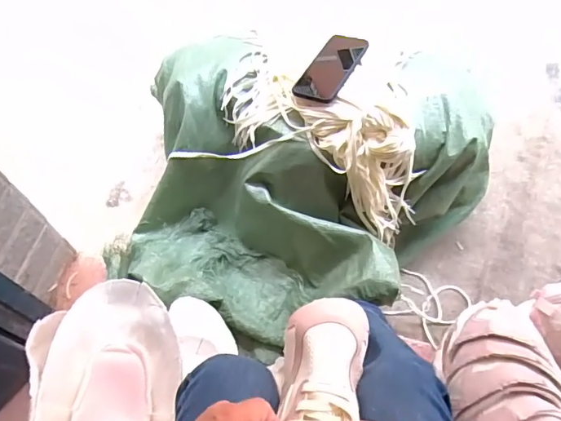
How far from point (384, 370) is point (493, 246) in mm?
677

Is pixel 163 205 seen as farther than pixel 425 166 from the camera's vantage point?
Yes

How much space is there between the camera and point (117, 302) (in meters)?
0.573

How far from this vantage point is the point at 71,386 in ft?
1.701

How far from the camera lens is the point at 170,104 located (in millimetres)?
938

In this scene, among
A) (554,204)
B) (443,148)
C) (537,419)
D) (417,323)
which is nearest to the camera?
(537,419)

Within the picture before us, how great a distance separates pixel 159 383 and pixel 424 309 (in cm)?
59.7

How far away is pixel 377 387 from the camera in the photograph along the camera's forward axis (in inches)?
18.11

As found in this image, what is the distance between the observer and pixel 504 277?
987mm

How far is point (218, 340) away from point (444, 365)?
0.370 metres

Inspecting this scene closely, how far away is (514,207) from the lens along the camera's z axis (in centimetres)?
109.0

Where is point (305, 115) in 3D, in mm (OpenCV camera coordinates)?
(45, -170, 824)

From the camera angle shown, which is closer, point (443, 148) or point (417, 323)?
point (443, 148)

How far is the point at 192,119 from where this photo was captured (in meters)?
0.899

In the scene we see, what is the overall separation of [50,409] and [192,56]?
69.9cm

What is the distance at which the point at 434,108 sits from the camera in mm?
846

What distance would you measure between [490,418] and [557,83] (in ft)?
3.717

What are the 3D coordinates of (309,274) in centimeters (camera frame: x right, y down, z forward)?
(5.9, 12.9, 93.1)

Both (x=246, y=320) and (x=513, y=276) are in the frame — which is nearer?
(x=246, y=320)

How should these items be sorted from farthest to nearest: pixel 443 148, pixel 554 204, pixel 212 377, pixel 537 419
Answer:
pixel 554 204 → pixel 443 148 → pixel 537 419 → pixel 212 377

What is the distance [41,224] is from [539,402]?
876 millimetres

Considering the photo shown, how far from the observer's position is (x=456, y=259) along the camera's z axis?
3.352 feet

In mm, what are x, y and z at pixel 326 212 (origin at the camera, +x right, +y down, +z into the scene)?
(91, 4, 910)
